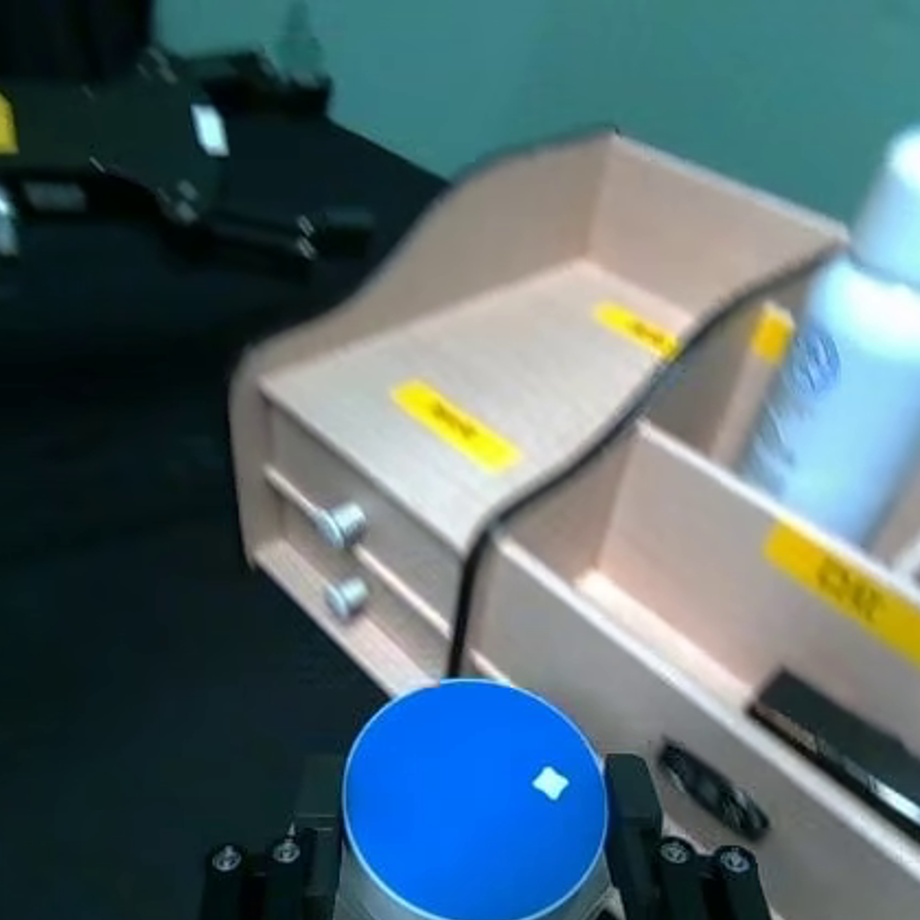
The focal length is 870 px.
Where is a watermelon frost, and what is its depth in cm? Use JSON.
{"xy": [474, 815], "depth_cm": 15.1}
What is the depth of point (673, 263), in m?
0.352
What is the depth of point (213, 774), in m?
0.273
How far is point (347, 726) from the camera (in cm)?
29.0
